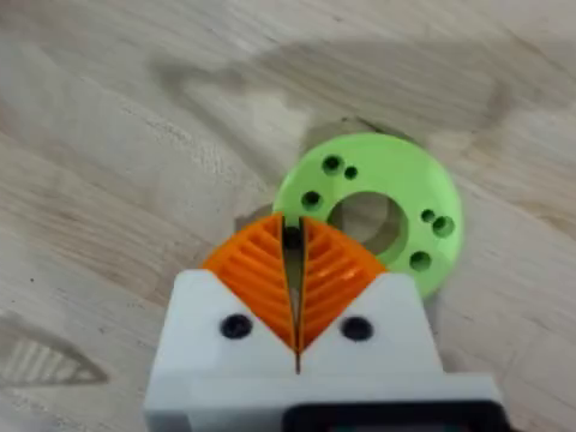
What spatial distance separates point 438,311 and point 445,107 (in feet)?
0.34

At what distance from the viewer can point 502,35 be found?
0.664 feet

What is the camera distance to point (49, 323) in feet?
0.79

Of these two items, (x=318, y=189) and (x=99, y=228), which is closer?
(x=318, y=189)

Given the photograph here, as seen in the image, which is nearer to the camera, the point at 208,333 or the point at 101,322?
the point at 208,333

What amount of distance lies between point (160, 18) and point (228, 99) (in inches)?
1.94

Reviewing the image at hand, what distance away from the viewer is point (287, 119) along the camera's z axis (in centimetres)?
21.4

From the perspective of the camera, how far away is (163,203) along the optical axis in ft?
0.74

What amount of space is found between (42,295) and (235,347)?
0.521ft

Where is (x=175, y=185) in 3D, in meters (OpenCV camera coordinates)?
(-0.057, -0.016, 0.223)

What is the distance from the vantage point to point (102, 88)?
0.704 feet

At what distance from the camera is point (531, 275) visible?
0.23 metres

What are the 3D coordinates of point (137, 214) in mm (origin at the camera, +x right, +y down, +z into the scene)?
(-78, -1, 227)

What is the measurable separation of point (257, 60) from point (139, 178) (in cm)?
8.3

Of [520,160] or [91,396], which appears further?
[91,396]

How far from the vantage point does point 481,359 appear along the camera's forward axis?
235 mm

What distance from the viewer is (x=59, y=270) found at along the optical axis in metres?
0.23
